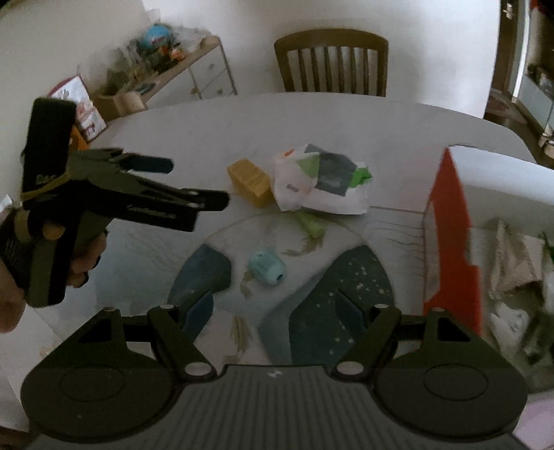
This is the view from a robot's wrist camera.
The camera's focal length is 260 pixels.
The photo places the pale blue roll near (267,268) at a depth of 25.9 cm.
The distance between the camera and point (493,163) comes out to 18.2 cm.
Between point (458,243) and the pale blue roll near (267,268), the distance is 17.9 cm.
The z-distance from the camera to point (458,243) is 15.9 cm.
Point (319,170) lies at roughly 26.8 cm from the camera.
